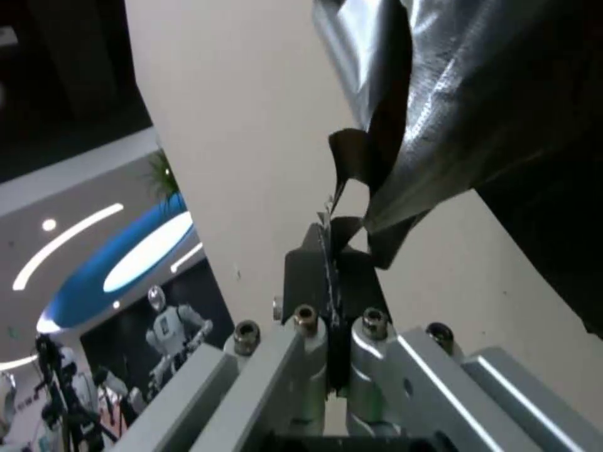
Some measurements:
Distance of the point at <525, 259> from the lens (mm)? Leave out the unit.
371
